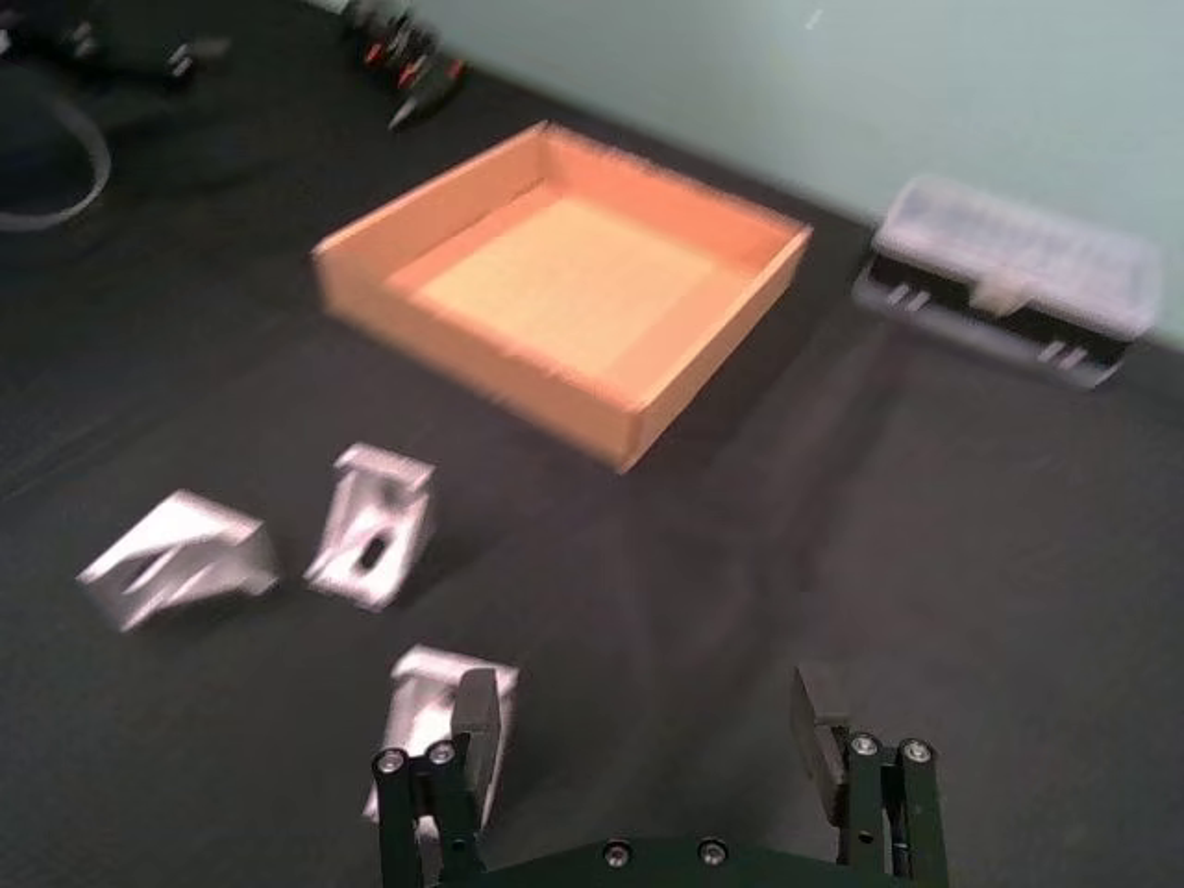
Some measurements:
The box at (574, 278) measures 8.1 in across.
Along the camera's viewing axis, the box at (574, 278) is 17.7 in out.
